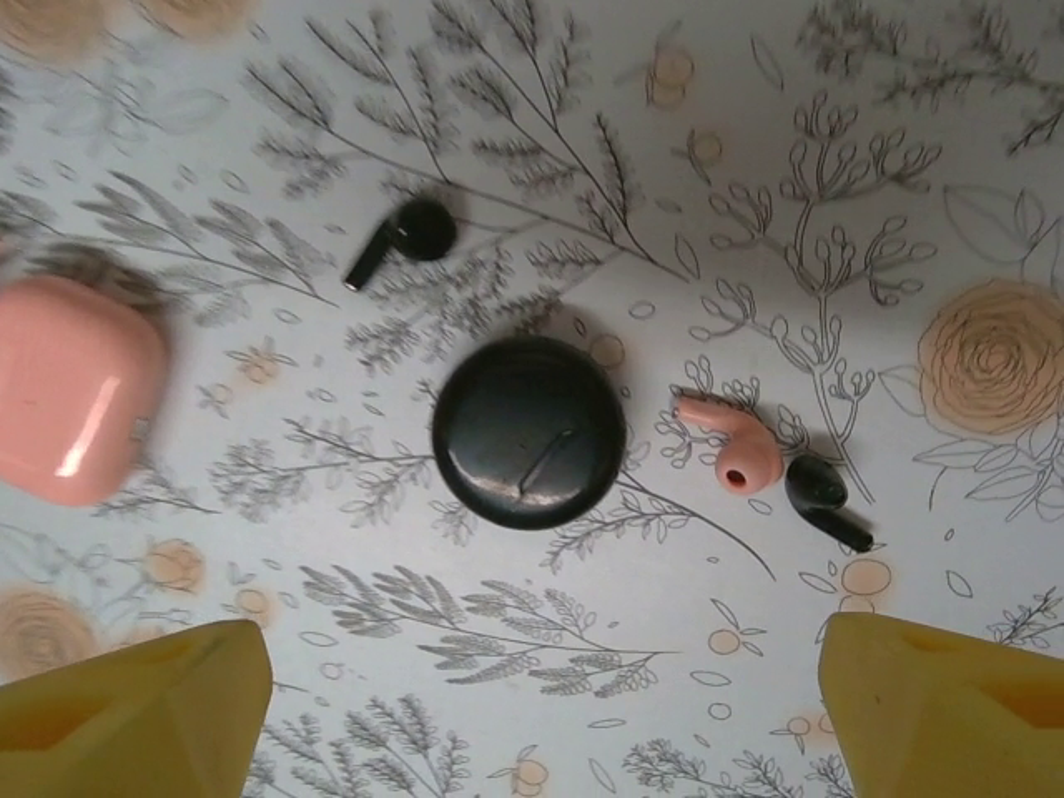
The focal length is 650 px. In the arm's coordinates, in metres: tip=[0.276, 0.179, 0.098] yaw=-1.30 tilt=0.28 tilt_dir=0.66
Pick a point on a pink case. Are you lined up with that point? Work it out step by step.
Pink case: at (83, 361)
Spot straight below the gripper: (571, 493)
Offset right in the image ≈ -0.122 m
Offset up in the image ≈ 0.034 m
Image right, in the arm's axes = (cos(yaw), sin(yaw)) = (cos(-1.30), sin(-1.30)) = (0.267, -0.964)
Image up, in the arm's axes = (-sin(yaw), cos(yaw)) = (0.964, 0.267)
Move = offset right * image right + offset up * image up = -0.122 * (0.267, -0.964) + 0.034 * (0.964, 0.267) = (0.000, 0.127) m
Target = tip + move = (0.276, 0.179) + (0.000, 0.127) = (0.276, 0.306) m
Distance to move = sqrt(0.000^2 + 0.127^2) = 0.127 m
Lined up (within 0.02 m)? 0.127 >= 0.02, so no
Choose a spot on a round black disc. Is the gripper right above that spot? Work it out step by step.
Round black disc: at (529, 419)
Spot straight below the gripper: (571, 493)
Offset right in the image ≈ -0.009 m
Offset up in the image ≈ 0.018 m
Image right, in the arm's axes = (cos(yaw), sin(yaw)) = (cos(-1.30), sin(-1.30)) = (0.267, -0.964)
Image up, in the arm's axes = (-sin(yaw), cos(yaw)) = (0.964, 0.267)
Move = offset right * image right + offset up * image up = -0.009 * (0.267, -0.964) + 0.018 * (0.964, 0.267) = (0.015, 0.013) m
Target = tip + move = (0.276, 0.179) + (0.015, 0.013) = (0.291, 0.192) m
Distance to move = sqrt(0.015^2 + 0.013^2) = 0.01985 m
Lined up (within 0.02 m)? 0.01985 < 0.02, so yes
